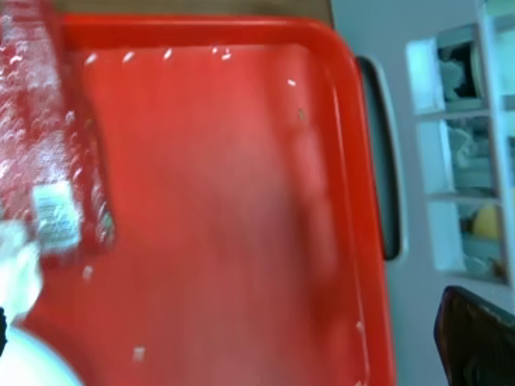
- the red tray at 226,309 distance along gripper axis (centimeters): 13
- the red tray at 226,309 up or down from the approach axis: down
